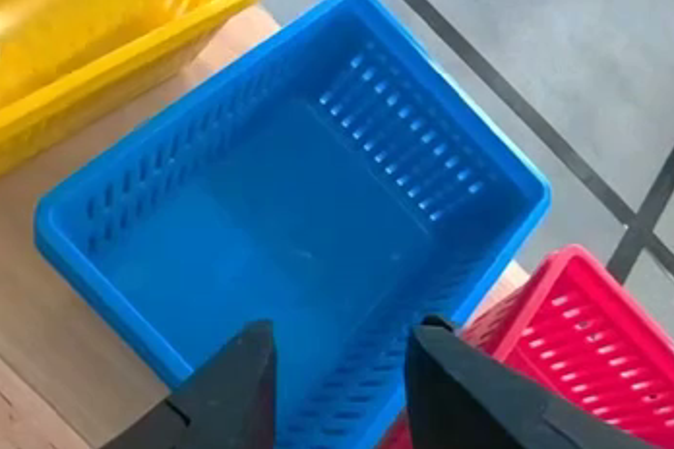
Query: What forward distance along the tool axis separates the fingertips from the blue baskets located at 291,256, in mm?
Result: 144 mm.
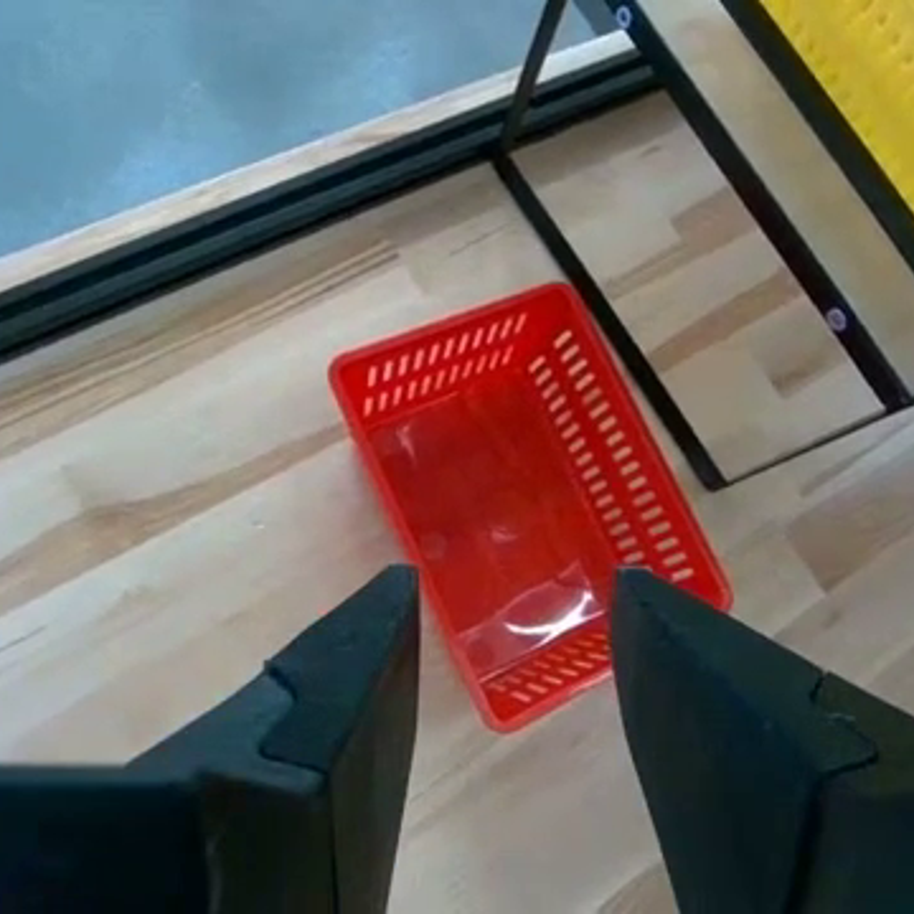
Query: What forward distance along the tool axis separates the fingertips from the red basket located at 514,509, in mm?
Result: 249 mm.
